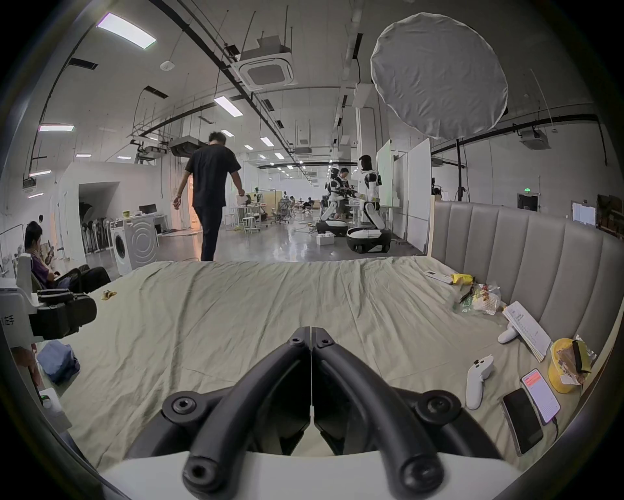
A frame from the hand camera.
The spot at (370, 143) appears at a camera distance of 516.4 cm.
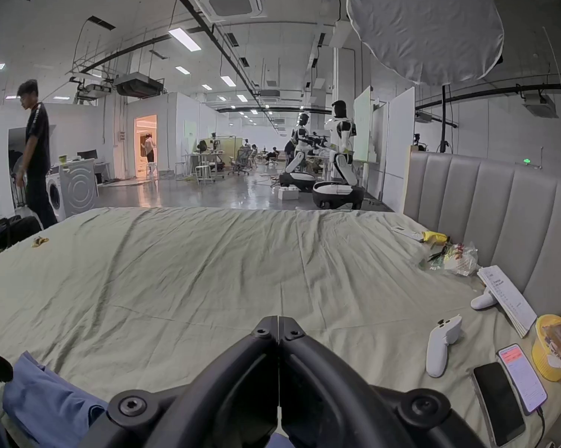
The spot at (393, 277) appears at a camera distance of 48.1 cm.
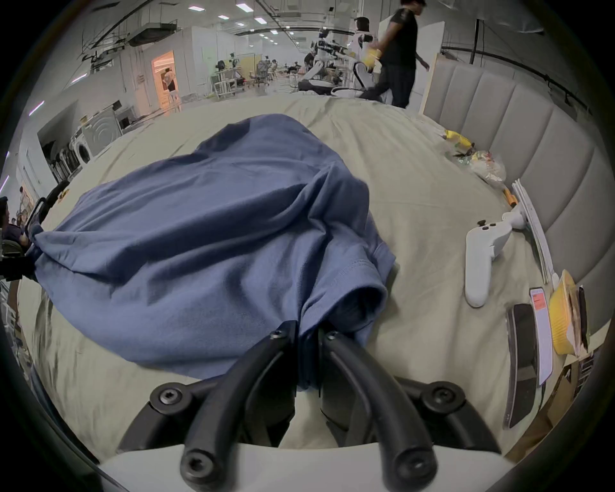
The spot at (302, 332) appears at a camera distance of 9.3 cm.
